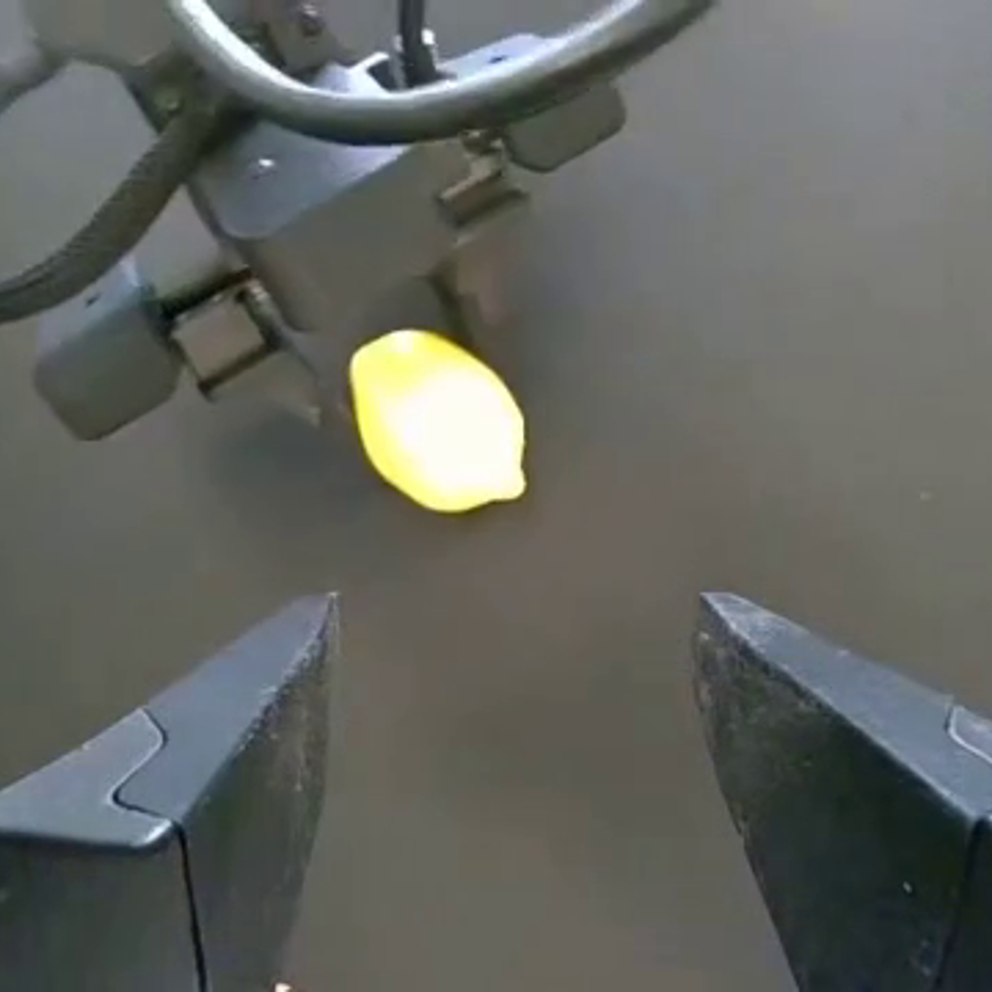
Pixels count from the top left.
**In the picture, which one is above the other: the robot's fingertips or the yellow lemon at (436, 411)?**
the yellow lemon at (436, 411)

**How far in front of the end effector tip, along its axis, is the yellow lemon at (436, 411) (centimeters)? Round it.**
approx. 19 centimeters

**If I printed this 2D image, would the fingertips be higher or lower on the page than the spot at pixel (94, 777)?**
higher

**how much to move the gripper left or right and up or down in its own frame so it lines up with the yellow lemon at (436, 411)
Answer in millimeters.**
17 millimeters left and 23 millimeters down

